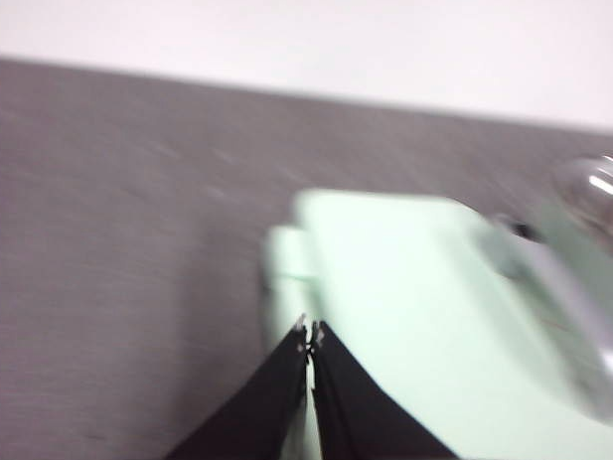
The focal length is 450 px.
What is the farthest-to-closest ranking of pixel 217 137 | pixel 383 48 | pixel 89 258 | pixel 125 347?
pixel 383 48, pixel 217 137, pixel 89 258, pixel 125 347

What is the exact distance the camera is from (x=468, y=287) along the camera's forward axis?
0.309m

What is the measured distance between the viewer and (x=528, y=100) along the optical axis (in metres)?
0.797

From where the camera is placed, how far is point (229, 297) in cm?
37.8

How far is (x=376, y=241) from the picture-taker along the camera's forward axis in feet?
1.079

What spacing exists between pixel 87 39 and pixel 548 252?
616mm

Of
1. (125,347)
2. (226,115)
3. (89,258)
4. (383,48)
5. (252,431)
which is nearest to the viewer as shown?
(252,431)

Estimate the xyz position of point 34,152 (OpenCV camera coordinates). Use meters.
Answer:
(-0.282, -0.081, 0.473)

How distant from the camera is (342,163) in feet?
1.916

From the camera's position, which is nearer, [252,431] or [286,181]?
[252,431]

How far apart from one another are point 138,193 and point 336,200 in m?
0.216

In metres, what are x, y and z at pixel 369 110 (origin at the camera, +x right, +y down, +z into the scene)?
(0.100, -0.191, 0.722)

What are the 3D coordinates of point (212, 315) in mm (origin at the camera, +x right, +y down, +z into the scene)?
(-75, 68, 361)

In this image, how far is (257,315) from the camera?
1.216 ft

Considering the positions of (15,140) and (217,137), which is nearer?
(15,140)

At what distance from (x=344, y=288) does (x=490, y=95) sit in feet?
2.069

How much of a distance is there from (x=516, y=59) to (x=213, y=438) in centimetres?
81.9

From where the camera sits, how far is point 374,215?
35.5 centimetres

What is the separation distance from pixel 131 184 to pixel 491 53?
59.1cm

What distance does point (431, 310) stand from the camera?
0.286 meters

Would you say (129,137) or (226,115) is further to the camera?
(226,115)

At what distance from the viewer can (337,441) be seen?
0.080m

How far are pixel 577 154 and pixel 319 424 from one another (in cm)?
80.6
